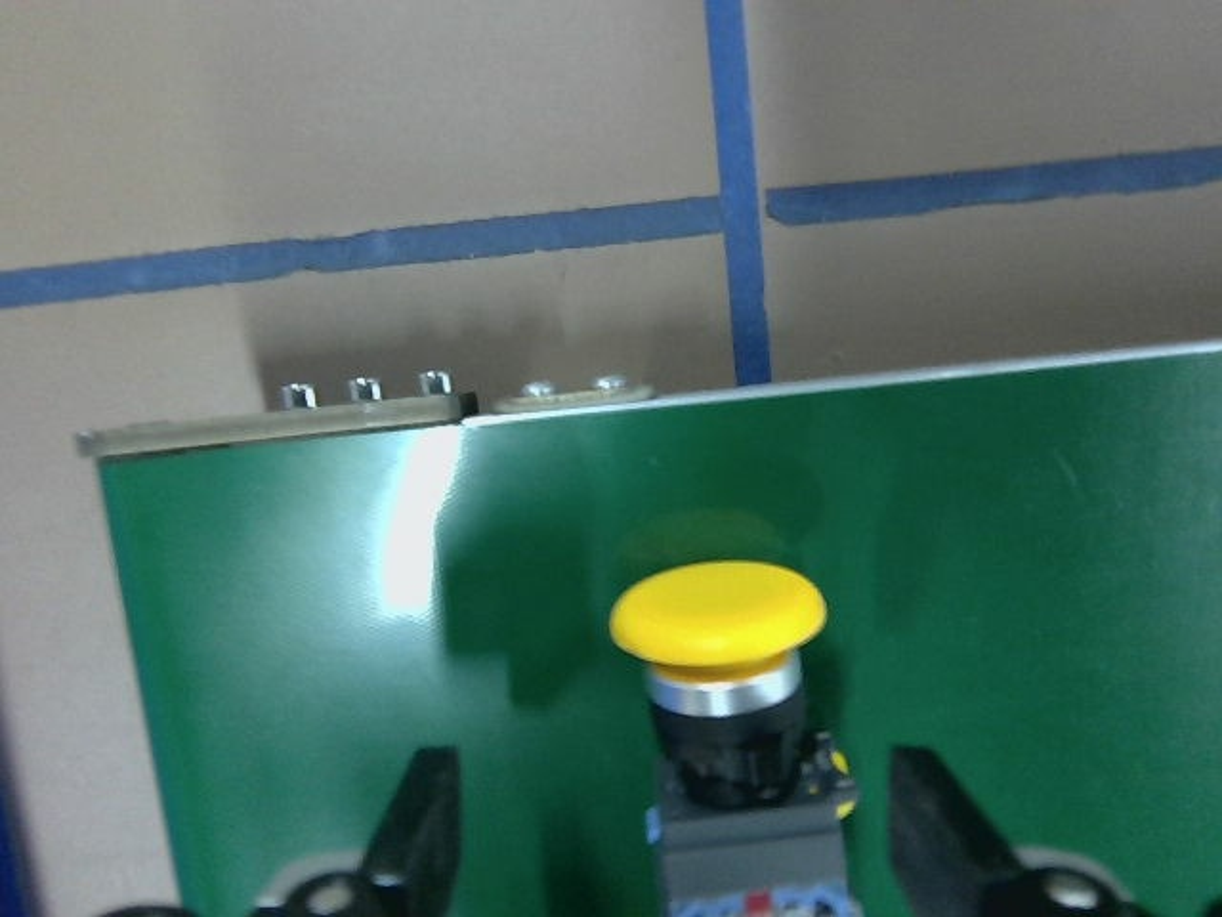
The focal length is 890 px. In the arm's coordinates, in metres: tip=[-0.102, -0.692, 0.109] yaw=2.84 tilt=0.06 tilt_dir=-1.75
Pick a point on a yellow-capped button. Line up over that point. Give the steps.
Yellow-capped button: at (716, 616)
Where the gripper would land: (681, 758)
Gap right in the image ~ 0.008 m
Gap up in the image ~ 0.028 m
Image right, in the arm's axes = (cos(yaw), sin(yaw)) = (cos(2.84), sin(2.84)) = (-0.955, 0.297)
Image up, in the arm's axes = (-sin(yaw), cos(yaw)) = (-0.297, -0.955)
Move = gap right * image right + gap up * image up = 0.008 * (-0.955, 0.297) + 0.028 * (-0.297, -0.955) = (-0.016, -0.024) m
Target = tip + move = (-0.102, -0.692) + (-0.016, -0.024) = (-0.118, -0.716) m
Distance to move = sqrt((-0.016)**2 + (-0.024)**2) = 0.029 m
Lined up before moving (within 0.02 m)? 0.029 >= 0.02, so no
